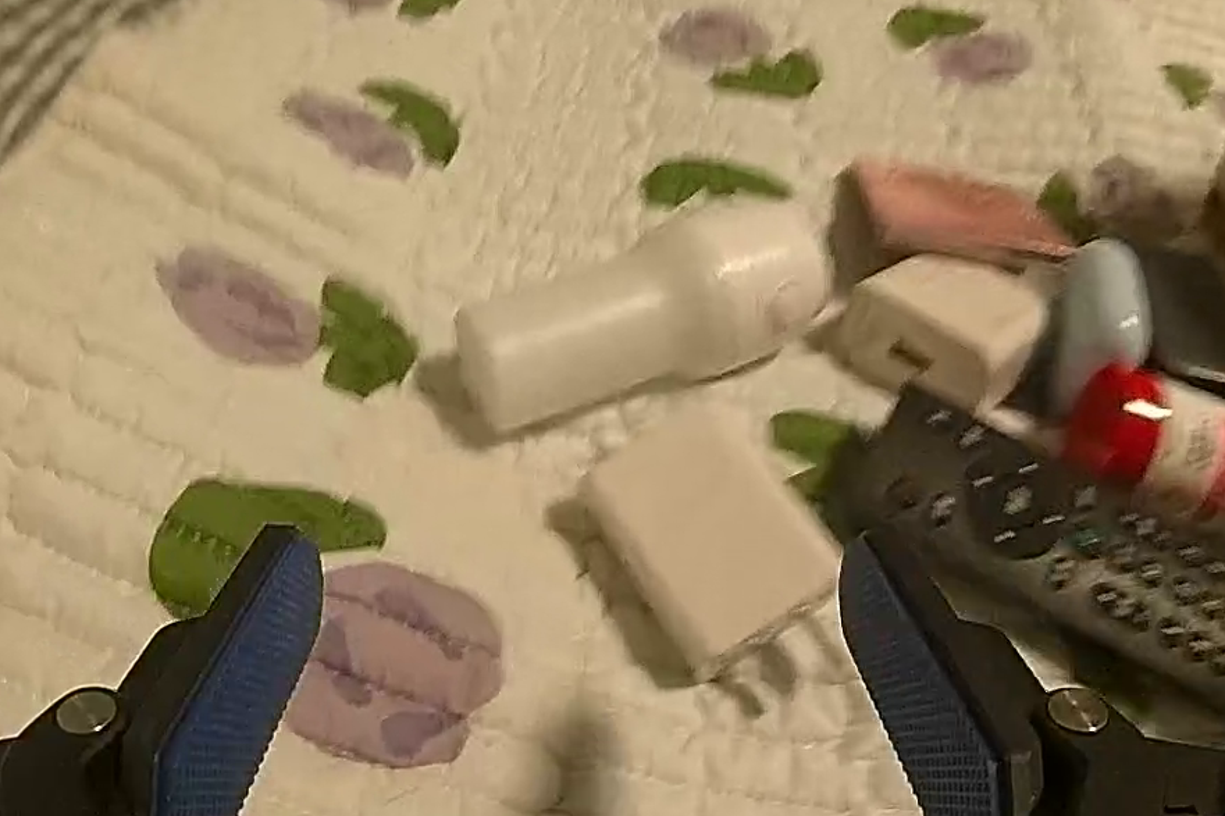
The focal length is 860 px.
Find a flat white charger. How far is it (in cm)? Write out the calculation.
Location: (705, 544)
Opposite edges: (630, 583), (786, 479)
Size in pixels = √((786 - 630)² + (583 - 479)²) = 187 px
Actual size ≈ 4.1 cm
Depth = focal length · actual size / size in pixels = 860 · 4.1 / 187 = 18.9 cm
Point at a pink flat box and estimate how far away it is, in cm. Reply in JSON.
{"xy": [946, 217], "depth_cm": 25.6}
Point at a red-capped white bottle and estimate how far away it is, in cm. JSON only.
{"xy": [1196, 458], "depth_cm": 17.4}
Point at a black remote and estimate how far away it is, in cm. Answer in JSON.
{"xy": [1085, 548], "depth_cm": 16.9}
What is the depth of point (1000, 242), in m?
0.25
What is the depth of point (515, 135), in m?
0.31
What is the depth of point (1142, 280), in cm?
22.0
